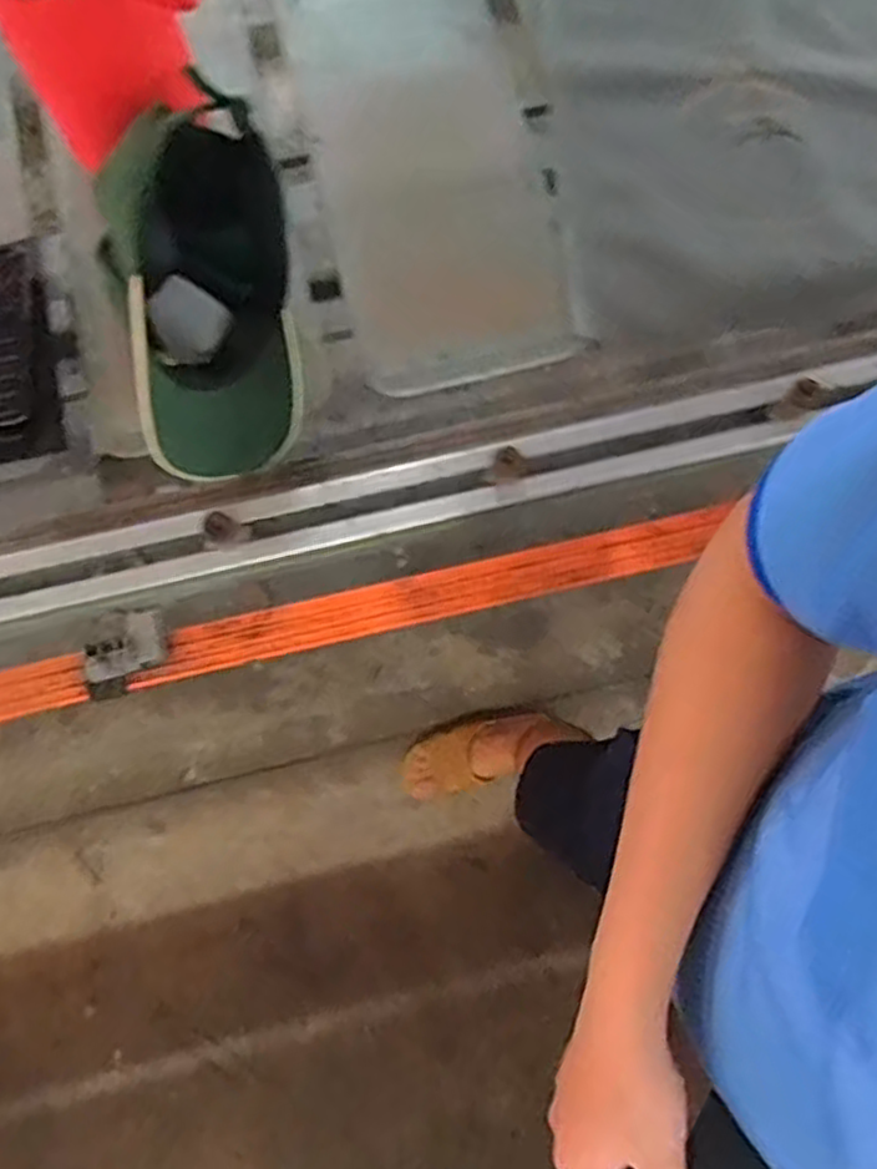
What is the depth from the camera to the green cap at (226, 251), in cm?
66.1
